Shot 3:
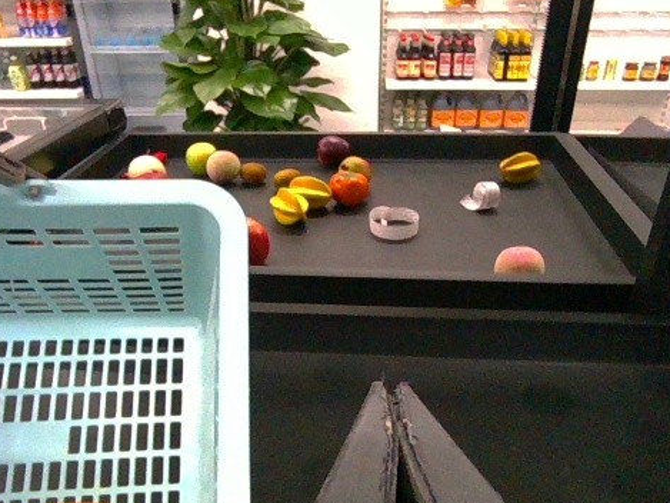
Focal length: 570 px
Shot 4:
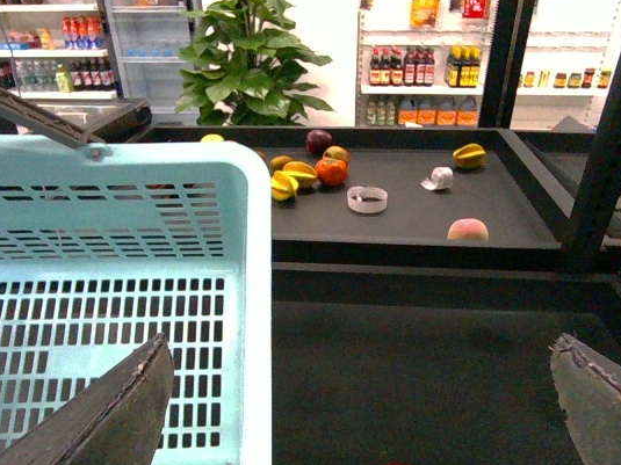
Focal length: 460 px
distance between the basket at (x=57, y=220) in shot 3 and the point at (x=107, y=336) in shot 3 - 0.164 m
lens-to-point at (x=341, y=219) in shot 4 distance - 1.095 m
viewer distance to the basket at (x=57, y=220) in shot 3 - 0.362 m
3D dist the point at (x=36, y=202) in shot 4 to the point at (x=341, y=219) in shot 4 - 0.791 m
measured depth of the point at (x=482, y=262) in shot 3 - 1.020 m
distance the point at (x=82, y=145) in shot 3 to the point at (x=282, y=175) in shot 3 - 0.517 m
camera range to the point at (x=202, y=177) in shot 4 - 0.324 m
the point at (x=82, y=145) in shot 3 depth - 1.397 m
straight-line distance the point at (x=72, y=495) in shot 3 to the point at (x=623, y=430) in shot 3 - 0.598 m
